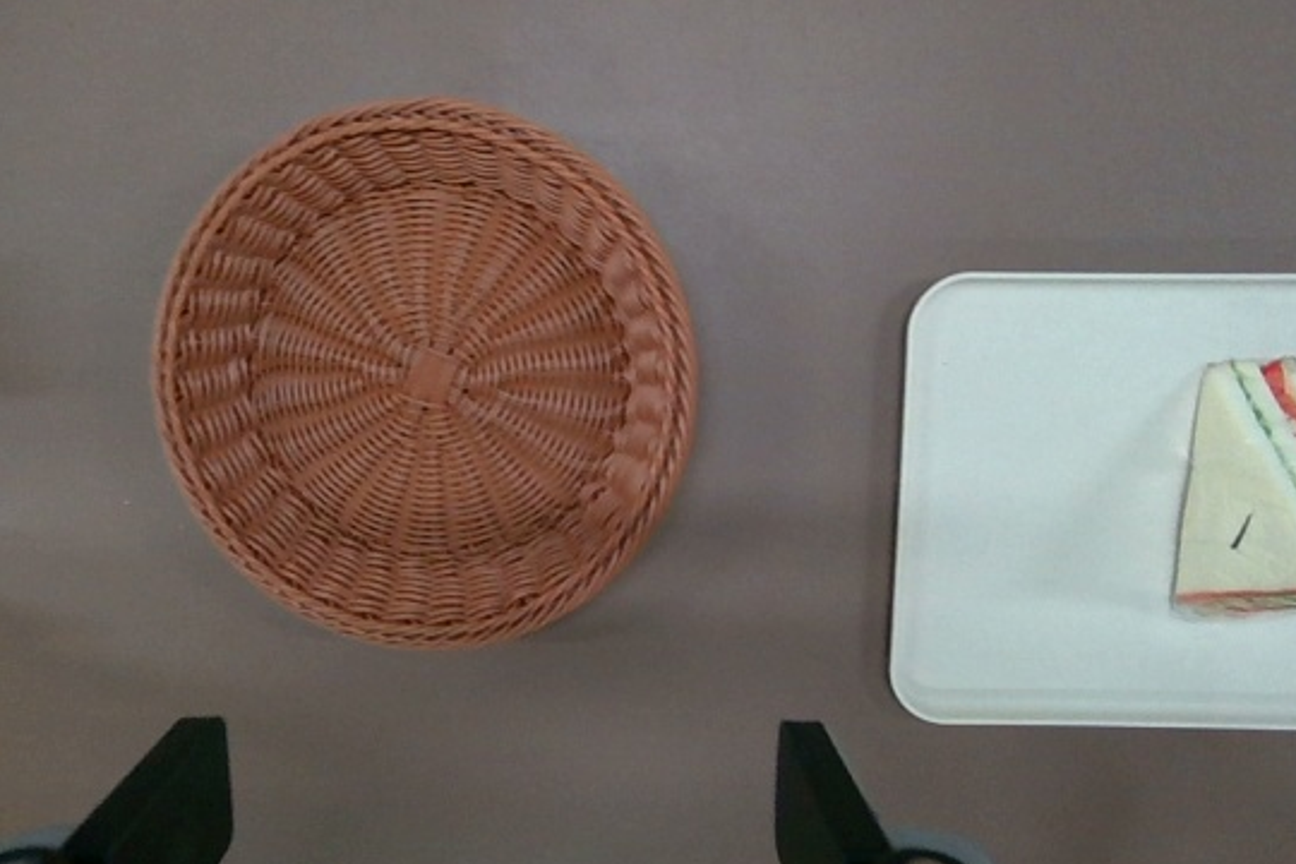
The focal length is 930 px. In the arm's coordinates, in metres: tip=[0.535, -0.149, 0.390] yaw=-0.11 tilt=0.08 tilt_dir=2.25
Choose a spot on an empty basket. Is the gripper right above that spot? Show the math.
Empty basket: at (428, 368)
Going straight down, the gripper lands at: (594, 453)
Offset right in the picture ≈ -0.094 m
Offset up in the picture ≈ 0.050 m
Picture right, in the arm's axes = (cos(yaw), sin(yaw)) = (cos(-0.11), sin(-0.11)) = (0.994, -0.110)
Picture up, in the arm's axes = (-sin(yaw), cos(yaw)) = (0.110, 0.994)
Move = offset right · picture right + offset up · picture up = -0.094 · (0.994, -0.110) + 0.050 · (0.110, 0.994) = (-0.088, 0.060) m
Goal = tip + move = (0.535, -0.149) + (-0.088, 0.060) = (0.447, -0.089) m
Distance to move = √((-0.088)² + 0.060²) = 0.107 m
Lined up (within 0.02 m)? 0.107 ≥ 0.02, so no
